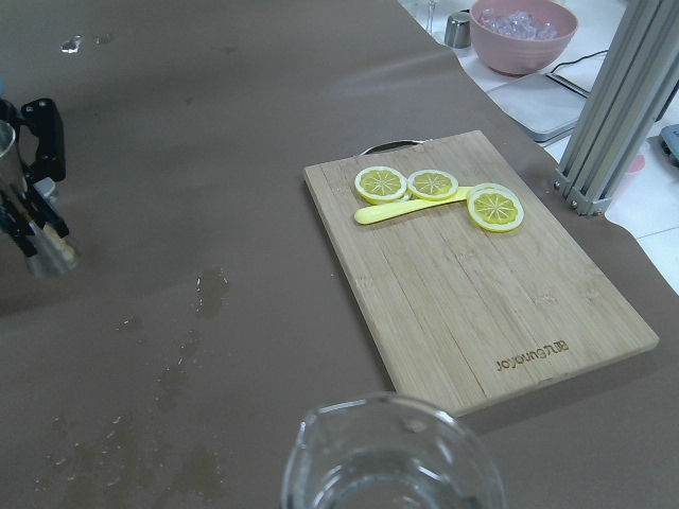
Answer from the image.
Which is the far one, pixel x=96, y=282 or pixel x=309, y=66?
Pixel x=309, y=66.
Seen from the camera, which is farther off, pixel x=393, y=192 or pixel x=367, y=399?
Pixel x=393, y=192.
Which has more distance from the camera: pixel x=193, y=446 or pixel x=6, y=296?
Pixel x=6, y=296.
